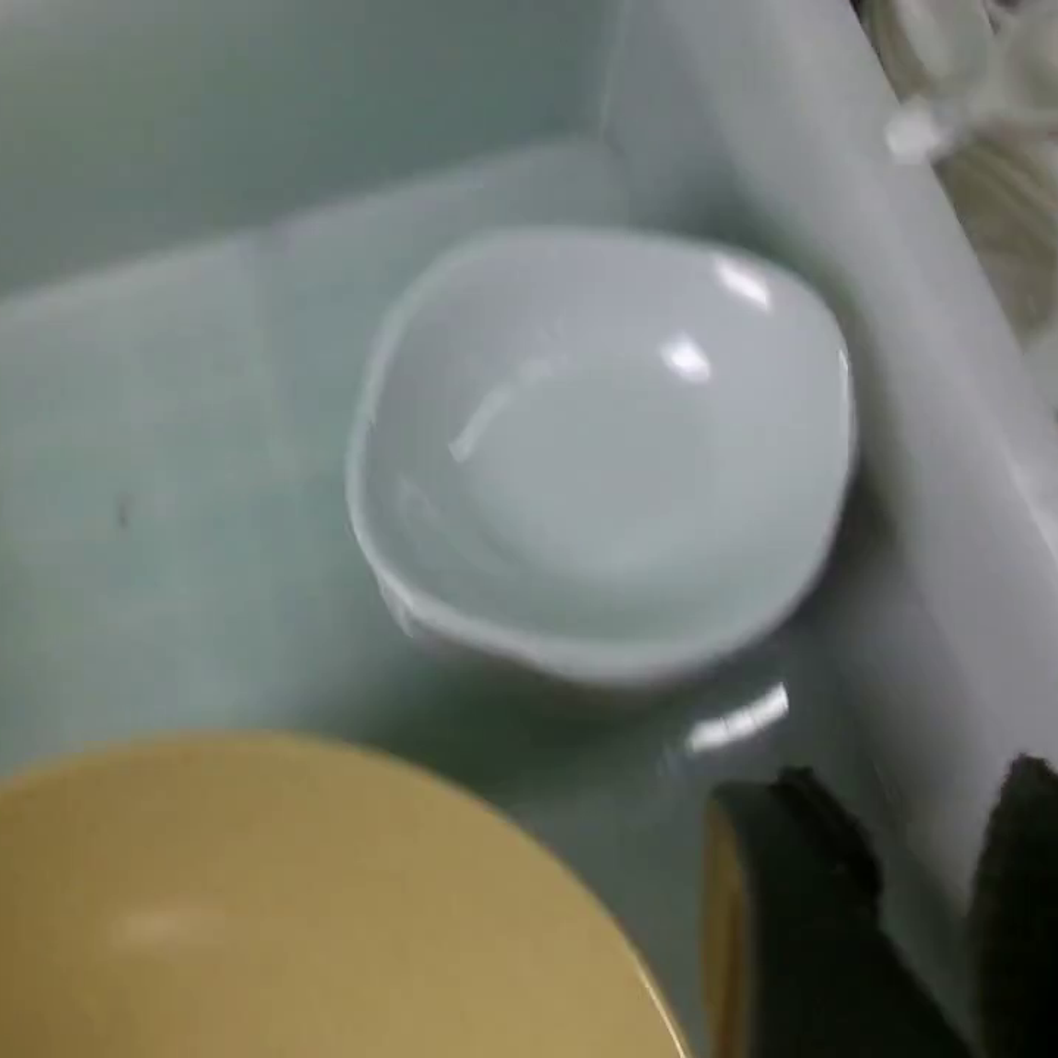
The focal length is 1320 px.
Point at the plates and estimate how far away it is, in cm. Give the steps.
Position in the image: (603, 456)
Edge pixels: (360, 400), (844, 507)
Apparent size = sqrt((844 - 360)**2 + (507 - 400)**2) = 496 px
Real size ~ 12.3 cm
Depth = focal length * real size / apparent size = 1320 * 12.3 / 496 = 32.7 cm
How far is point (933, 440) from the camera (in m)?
0.345
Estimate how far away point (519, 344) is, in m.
0.361
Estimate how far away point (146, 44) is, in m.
0.421
